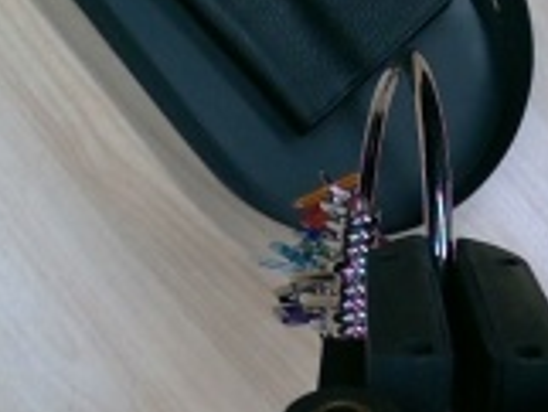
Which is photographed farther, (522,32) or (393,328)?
(522,32)

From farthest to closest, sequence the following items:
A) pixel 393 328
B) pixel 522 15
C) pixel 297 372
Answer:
pixel 297 372
pixel 522 15
pixel 393 328

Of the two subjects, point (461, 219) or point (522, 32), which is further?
point (461, 219)

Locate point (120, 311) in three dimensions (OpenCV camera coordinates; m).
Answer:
(-0.065, 0.046, 0.329)

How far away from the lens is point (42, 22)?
32.9cm

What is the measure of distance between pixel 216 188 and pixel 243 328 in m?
0.063

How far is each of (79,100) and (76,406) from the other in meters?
0.131

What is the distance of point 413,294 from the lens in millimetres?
93

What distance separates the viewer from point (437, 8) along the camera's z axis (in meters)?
0.336

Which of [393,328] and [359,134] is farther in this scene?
[359,134]

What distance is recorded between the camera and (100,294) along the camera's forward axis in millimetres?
329

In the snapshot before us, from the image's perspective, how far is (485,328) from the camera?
0.272 ft

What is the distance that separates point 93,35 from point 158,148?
5.3 centimetres

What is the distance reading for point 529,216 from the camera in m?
0.341

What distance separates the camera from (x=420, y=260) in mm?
108

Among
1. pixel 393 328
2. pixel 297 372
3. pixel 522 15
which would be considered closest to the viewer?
pixel 393 328

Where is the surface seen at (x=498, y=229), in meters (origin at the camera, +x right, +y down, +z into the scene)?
(0.106, 0.011, 0.340)

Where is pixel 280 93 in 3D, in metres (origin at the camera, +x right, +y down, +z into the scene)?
(0.004, -0.046, 0.318)

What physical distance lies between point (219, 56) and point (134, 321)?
12.0 centimetres

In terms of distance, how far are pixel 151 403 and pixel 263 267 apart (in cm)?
7.8

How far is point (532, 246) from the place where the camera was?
0.341 meters

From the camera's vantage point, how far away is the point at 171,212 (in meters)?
0.331

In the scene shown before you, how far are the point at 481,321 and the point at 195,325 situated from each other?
25.6 cm
